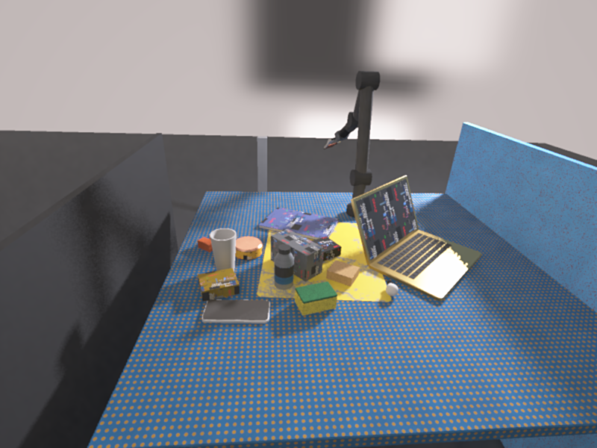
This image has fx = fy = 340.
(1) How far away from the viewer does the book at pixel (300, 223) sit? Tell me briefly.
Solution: Roughly 1160 millimeters.
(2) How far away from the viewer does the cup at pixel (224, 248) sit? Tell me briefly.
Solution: Roughly 844 millimeters.
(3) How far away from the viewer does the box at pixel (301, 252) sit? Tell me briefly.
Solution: Roughly 857 millimeters.
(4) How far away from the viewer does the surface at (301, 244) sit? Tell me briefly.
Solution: Roughly 893 millimeters.
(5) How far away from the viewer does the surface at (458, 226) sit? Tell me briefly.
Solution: Roughly 1215 millimeters.
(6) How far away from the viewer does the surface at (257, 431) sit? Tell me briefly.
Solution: Roughly 529 millimeters.
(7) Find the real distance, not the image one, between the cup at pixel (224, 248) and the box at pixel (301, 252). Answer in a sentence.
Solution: It comes to 193 millimeters.
